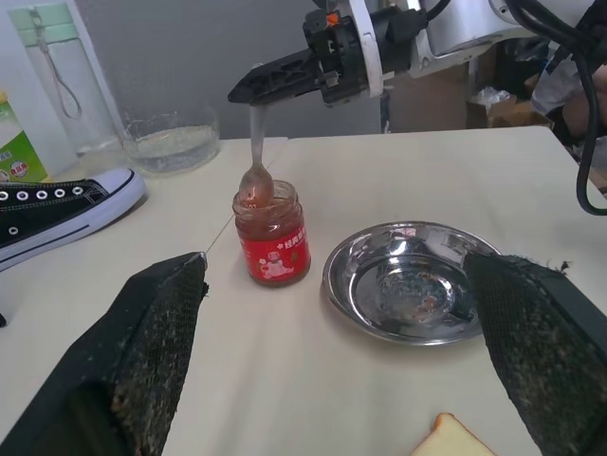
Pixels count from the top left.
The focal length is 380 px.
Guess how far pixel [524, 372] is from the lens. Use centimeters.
7.5
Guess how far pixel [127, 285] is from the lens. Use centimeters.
7.4
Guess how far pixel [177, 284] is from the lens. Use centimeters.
8.1
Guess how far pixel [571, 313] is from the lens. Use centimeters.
6.4
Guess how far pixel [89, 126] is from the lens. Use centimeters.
57.9
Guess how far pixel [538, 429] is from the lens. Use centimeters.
7.1
